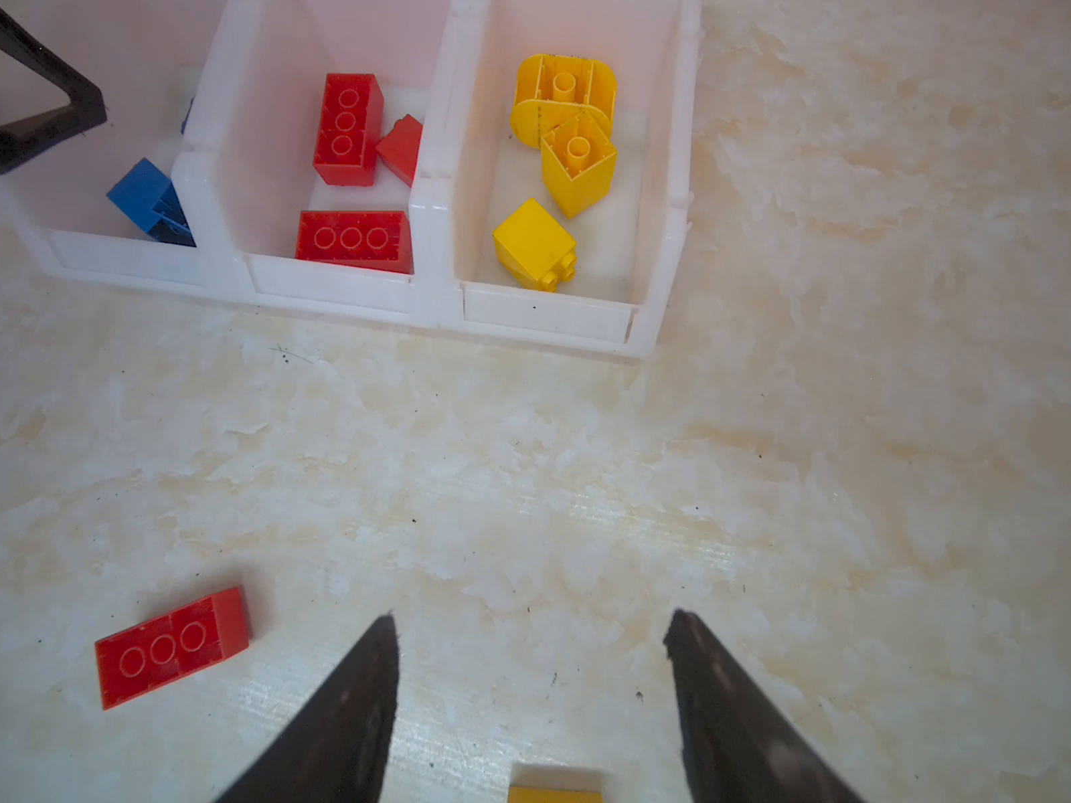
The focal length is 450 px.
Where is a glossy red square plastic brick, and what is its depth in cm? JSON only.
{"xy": [181, 642], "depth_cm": 23.1}
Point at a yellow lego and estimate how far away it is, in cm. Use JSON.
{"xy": [534, 243], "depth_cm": 25.5}
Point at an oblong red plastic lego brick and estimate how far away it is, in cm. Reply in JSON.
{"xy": [342, 238], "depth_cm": 27.1}
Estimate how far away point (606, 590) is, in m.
0.250
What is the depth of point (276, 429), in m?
0.275
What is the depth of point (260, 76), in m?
0.244
